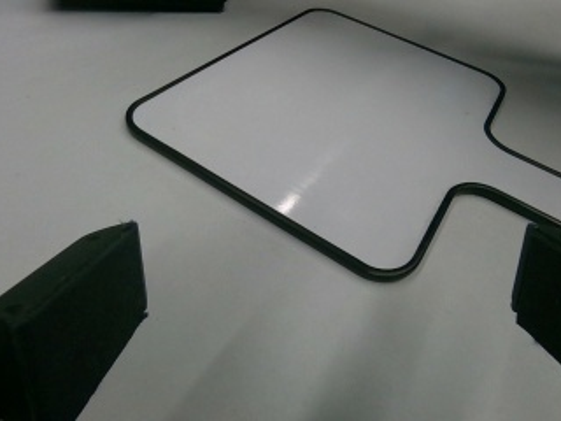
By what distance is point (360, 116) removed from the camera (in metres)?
0.22

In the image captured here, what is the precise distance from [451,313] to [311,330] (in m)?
0.06

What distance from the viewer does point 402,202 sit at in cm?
18.0

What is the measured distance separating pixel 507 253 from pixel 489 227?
1.5cm

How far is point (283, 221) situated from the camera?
0.543 ft

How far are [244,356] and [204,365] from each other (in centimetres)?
1.4

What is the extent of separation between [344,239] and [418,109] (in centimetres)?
11.5

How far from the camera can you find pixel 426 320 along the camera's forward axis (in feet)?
0.48

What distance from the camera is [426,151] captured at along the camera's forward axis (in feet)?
0.67

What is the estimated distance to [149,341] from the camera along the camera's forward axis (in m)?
0.13

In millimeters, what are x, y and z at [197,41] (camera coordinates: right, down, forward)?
(-57, -116, 262)

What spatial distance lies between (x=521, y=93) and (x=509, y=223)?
0.434 feet

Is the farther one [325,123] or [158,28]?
[158,28]

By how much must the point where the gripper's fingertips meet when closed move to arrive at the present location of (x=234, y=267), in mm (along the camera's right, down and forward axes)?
(-32, 15, 40)

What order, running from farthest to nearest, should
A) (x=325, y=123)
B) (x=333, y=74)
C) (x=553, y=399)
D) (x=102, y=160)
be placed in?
1. (x=333, y=74)
2. (x=325, y=123)
3. (x=102, y=160)
4. (x=553, y=399)

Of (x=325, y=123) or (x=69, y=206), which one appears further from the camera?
(x=325, y=123)

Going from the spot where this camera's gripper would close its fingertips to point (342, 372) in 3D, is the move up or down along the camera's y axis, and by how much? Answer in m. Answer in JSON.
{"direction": "down", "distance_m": 0.049}

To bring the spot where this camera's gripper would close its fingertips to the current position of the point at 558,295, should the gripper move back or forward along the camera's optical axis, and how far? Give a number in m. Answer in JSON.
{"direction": "back", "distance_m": 0.041}

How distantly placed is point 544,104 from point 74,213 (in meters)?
0.29

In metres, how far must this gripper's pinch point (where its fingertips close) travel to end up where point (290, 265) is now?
0.05

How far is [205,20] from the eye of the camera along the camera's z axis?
28.4cm

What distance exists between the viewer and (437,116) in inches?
8.93

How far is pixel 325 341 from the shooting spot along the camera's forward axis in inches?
5.40

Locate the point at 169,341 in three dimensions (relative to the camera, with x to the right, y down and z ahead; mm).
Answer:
(-38, 45, 133)

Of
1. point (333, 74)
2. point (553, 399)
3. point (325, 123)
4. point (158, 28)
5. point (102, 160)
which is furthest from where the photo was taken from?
point (158, 28)

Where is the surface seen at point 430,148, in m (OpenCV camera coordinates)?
(0.083, -0.034, 0.208)
